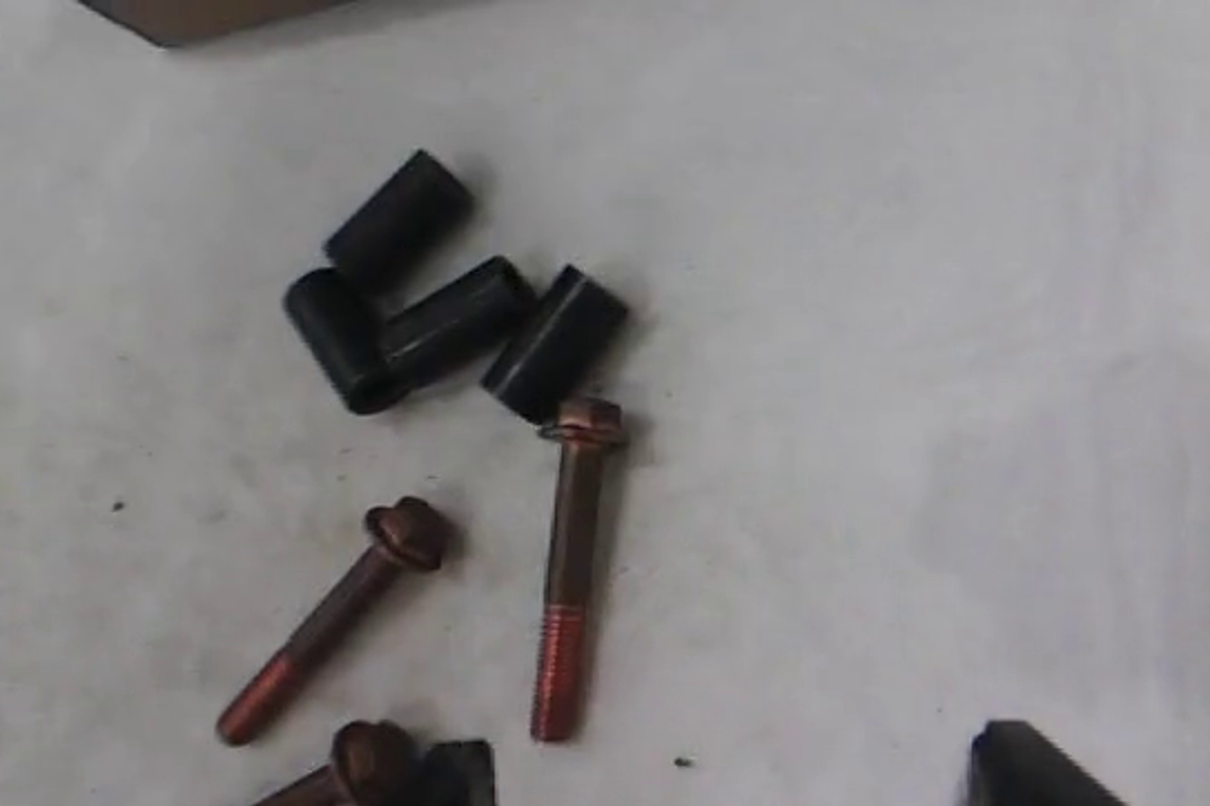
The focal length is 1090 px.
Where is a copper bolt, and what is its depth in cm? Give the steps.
Pixel: (587, 428)
Endpoints: (572, 736), (585, 398)
Apparent size = √((585 - 572)² + (736 - 398)²) = 338 px
Real size ≈ 7.5 cm
Depth = focal length · real size / apparent size = 1090 · 7.5 / 338 = 24.2 cm
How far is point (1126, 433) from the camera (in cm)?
21.5
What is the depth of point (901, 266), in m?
0.238
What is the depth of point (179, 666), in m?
0.279
